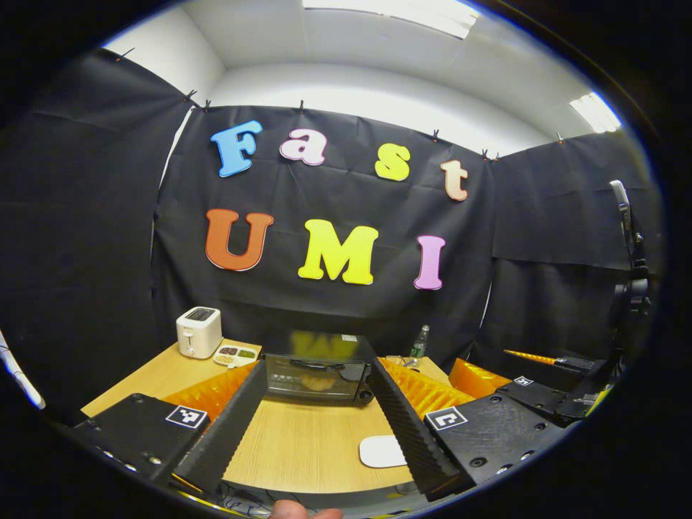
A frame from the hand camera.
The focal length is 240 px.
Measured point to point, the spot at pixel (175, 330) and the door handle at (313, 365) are 772 millimeters apart.
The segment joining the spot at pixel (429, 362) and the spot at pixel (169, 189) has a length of 1416 millimeters.
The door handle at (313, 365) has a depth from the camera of 487 millimeters.
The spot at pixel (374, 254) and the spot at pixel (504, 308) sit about 717 millimeters from each other.
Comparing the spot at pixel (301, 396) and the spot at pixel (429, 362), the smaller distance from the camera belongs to the spot at pixel (301, 396).
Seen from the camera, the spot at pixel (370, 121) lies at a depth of 986 millimeters.
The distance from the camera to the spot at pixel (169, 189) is 748 millimeters.
